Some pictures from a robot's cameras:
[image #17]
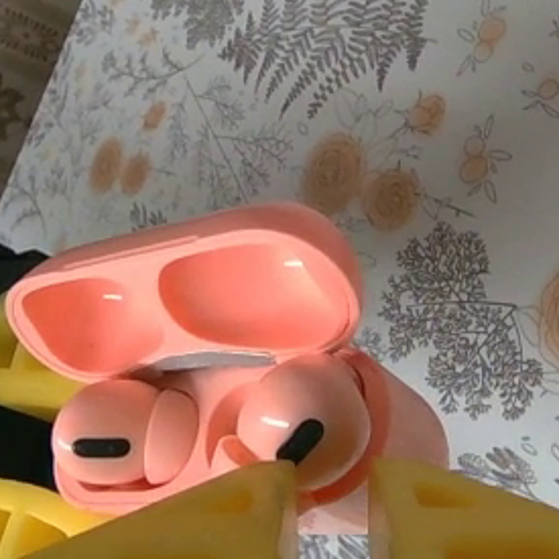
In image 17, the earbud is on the left.
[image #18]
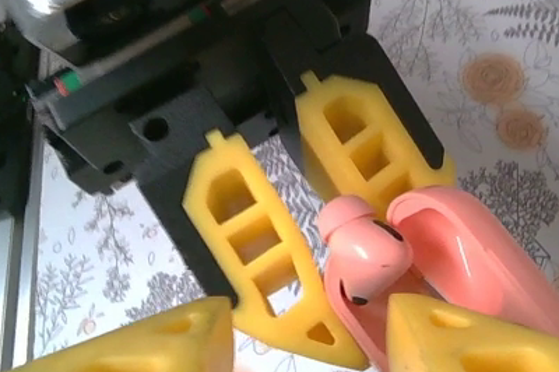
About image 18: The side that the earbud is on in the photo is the right.
